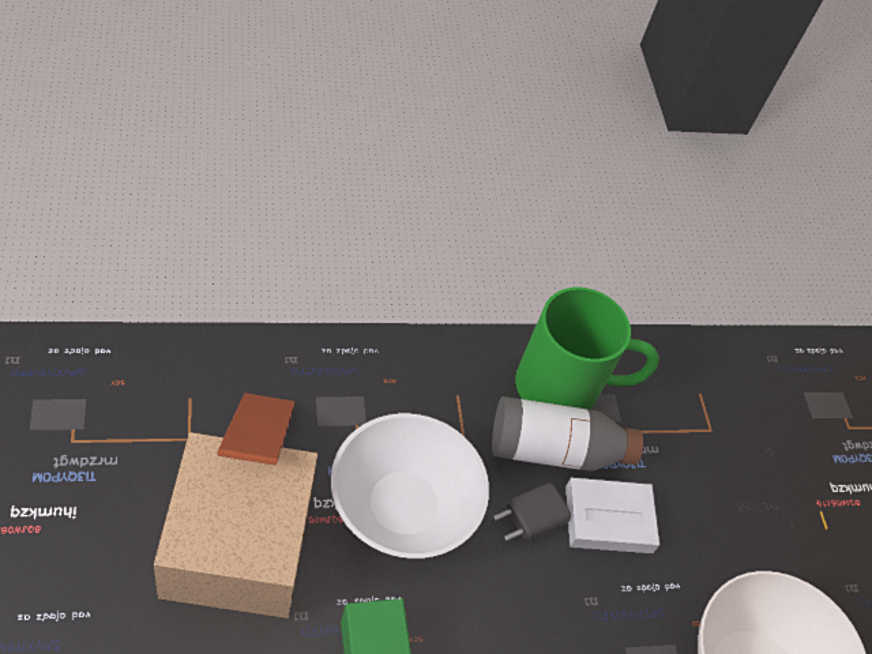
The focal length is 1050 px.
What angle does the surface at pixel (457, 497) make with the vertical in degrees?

45

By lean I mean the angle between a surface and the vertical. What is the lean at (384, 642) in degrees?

90

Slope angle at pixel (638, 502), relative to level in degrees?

0

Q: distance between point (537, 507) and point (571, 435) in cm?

6.5

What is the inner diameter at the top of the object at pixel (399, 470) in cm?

11.7

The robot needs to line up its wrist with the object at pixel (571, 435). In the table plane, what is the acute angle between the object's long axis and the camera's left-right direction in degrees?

4

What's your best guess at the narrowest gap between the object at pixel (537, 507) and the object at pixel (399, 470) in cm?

2.7

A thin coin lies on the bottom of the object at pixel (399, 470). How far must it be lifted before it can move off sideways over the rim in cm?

3.5

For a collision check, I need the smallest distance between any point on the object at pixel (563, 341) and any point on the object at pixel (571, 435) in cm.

0.5

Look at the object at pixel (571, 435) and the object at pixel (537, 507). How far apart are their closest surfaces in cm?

1.5

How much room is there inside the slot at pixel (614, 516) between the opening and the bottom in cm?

0.3

